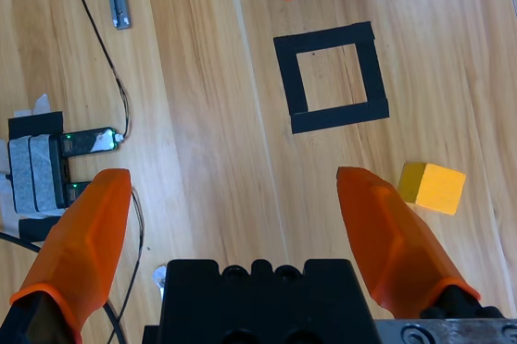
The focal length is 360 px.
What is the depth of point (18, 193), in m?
0.349
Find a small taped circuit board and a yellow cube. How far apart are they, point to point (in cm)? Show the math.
Small taped circuit board: at (64, 148), depth ≈ 36.0 cm
Yellow cube: at (431, 187), depth ≈ 33.1 cm
Gap in the image plane ≈ 35.1 cm
Depth gap = 36.0 - 33.1 = 2.9 cm
Straight-line distance = sqrt(gap in the image plane^2 + depth gap^2) = sqrt(35.1^2 + 2.9^2) = 35.2 cm
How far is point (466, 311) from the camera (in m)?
0.083
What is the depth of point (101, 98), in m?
0.371
